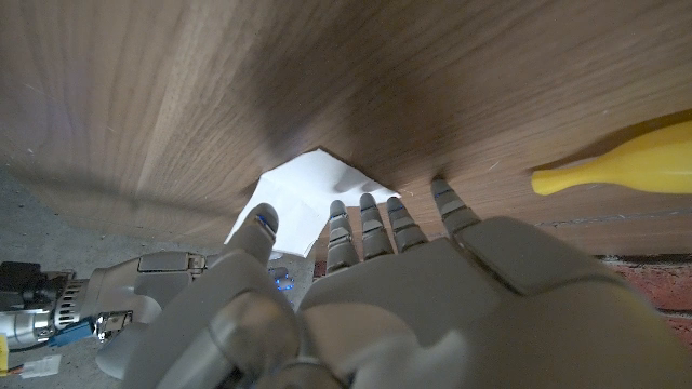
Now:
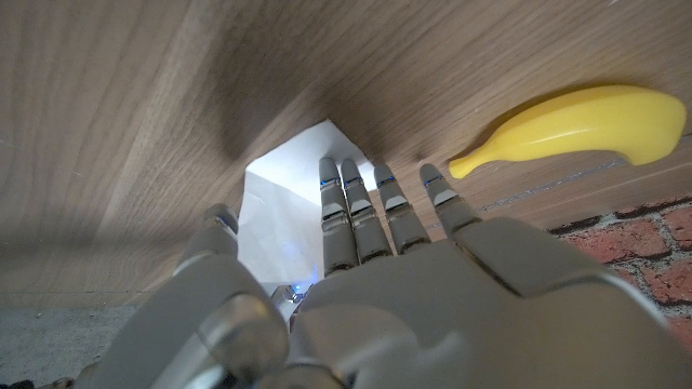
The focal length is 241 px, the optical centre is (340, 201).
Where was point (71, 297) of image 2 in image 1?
[126, 228]
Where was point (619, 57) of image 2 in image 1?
out of view
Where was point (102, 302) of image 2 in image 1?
[151, 235]
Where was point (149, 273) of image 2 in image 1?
[189, 222]
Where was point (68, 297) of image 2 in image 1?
[123, 228]
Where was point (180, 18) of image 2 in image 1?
out of view
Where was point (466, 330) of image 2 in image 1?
on the gripper
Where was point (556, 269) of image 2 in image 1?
on the gripper
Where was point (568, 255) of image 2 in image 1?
on the gripper
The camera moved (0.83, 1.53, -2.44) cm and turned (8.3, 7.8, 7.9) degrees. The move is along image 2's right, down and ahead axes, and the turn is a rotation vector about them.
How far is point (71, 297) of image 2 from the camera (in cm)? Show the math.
Same point in image 1: (126, 228)
Lens distortion: small, but non-square pixels can throw off triangulation
Depth: about 35.6 cm
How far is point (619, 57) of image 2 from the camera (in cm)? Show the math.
Same point in image 1: out of view, so can't triangulate
Depth: about 11.4 cm
